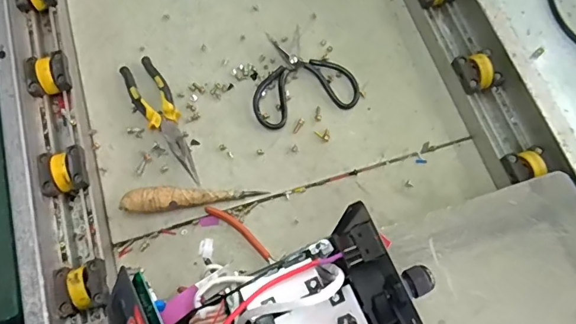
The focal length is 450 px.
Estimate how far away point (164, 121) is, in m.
0.613
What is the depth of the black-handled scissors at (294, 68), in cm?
65.6
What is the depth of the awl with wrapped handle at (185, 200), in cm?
58.2
